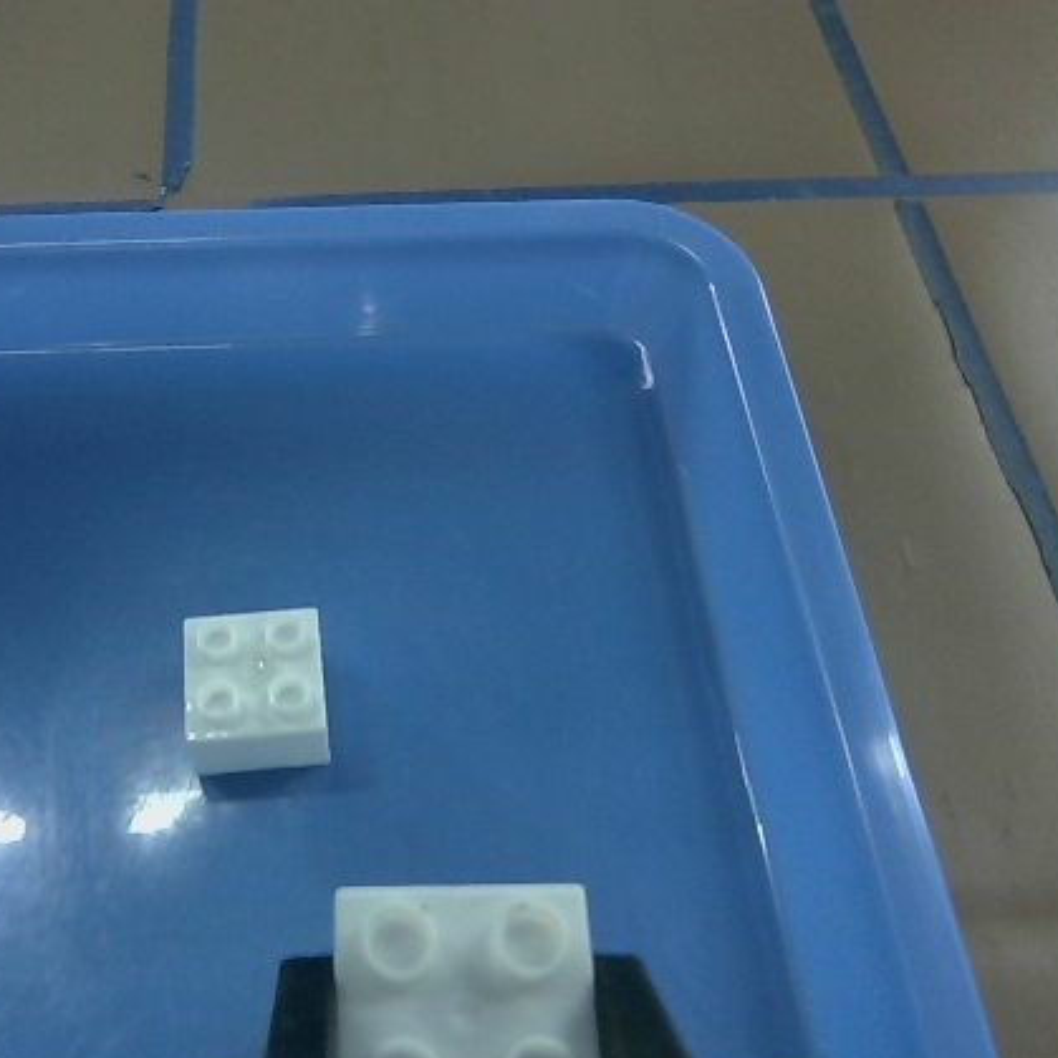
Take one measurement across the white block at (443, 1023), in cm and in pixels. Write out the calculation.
Real size ≈ 3.0 cm
Edges: (340, 1026), (595, 1021)
Apparent size = √((595 - 340)² + (1026 - 1021)²) = 255 px
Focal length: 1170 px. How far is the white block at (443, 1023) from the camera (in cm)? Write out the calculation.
Depth = focal length · real size / apparent size = 1170 · 3.0 / 255 = 13.8 cm
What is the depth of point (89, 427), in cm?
33.2
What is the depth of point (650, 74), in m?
0.416
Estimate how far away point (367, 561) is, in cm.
30.9
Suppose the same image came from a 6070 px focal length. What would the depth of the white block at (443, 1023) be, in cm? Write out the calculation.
Depth = focal length · real size / apparent size = 6070 · 3.0 / 255 = 71.4 cm
